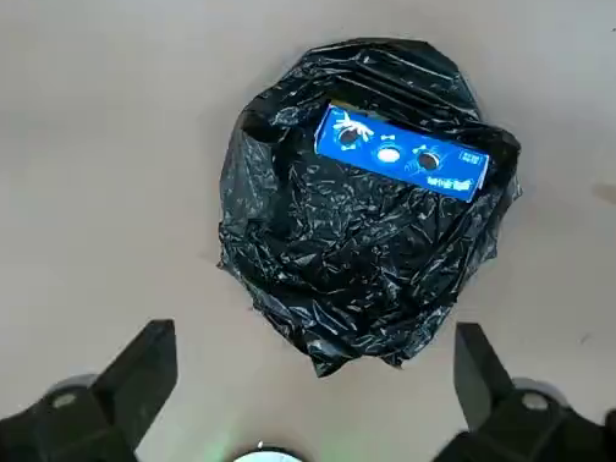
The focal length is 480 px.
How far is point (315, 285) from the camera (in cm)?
58.9
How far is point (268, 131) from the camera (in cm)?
48.7
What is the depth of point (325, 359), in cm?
55.6
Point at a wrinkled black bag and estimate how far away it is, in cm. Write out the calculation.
Pixel: (356, 259)
Endpoints: (254, 302), (473, 98)
Span in the image = sqrt((473 - 254)**2 + (302 - 98)**2) = 299 px
Real span ~ 33.6 cm
Depth = focal length * real span / span in the image = 480 * 33.6 / 299 = 53.9 cm
